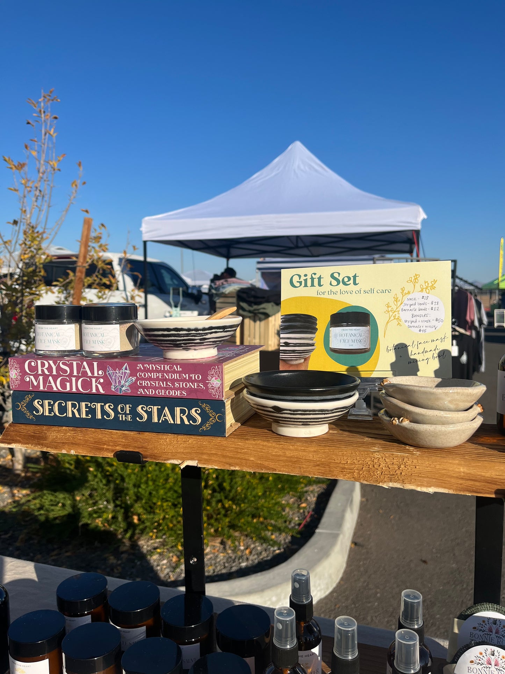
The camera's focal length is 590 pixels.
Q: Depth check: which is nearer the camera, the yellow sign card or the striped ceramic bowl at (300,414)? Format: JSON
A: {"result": "striped ceramic bowl"}
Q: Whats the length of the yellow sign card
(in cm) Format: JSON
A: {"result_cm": 22.6}
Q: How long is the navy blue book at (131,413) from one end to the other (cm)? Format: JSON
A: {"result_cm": 25.5}
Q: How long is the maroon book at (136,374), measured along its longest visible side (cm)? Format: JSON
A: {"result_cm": 26.8}
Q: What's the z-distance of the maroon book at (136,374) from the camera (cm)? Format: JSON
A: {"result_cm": 63.4}
